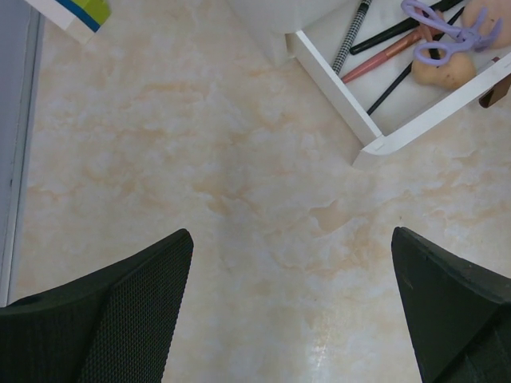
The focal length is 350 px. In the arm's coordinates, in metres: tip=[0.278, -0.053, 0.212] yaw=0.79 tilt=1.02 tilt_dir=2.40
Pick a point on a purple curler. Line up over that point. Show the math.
Purple curler: pixel (470, 41)
Going straight down, the gripper lands at: (302, 240)
Offset right in the picture: about 0.150 m
Offset up in the picture: about 0.174 m
Picture right, in the arm's axes = (cos(yaw), sin(yaw)) = (cos(0.79), sin(0.79)) = (0.704, 0.710)
Picture up, in the arm's axes = (-sin(yaw), cos(yaw)) = (-0.710, 0.704)
Move = offset right * picture right + offset up * picture up = 0.150 * (0.704, 0.710) + 0.174 * (-0.710, 0.704) = (-0.018, 0.229) m
Target = tip + move = (0.278, -0.053) + (-0.018, 0.229) = (0.260, 0.176) m
Distance to move = sqrt((-0.018)^2 + 0.229^2) = 0.230 m
Lined up already (within 0.02 m)? 0.230 >= 0.02, so no
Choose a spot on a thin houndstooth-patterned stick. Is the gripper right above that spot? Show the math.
Thin houndstooth-patterned stick: pixel (354, 27)
Going straight down, the gripper lands at: (302, 240)
Offset right in the picture: about 0.053 m
Offset up in the picture: about 0.210 m
Picture right, in the arm's axes = (cos(yaw), sin(yaw)) = (cos(0.79), sin(0.79)) = (0.704, 0.710)
Picture up, in the arm's axes = (-sin(yaw), cos(yaw)) = (-0.710, 0.704)
Move = offset right * picture right + offset up * picture up = 0.053 * (0.704, 0.710) + 0.210 * (-0.710, 0.704) = (-0.112, 0.185) m
Target = tip + move = (0.278, -0.053) + (-0.112, 0.185) = (0.166, 0.132) m
Distance to move = sqrt((-0.112)^2 + 0.185^2) = 0.216 m
Lined up (within 0.02 m)? 0.216 >= 0.02, so no
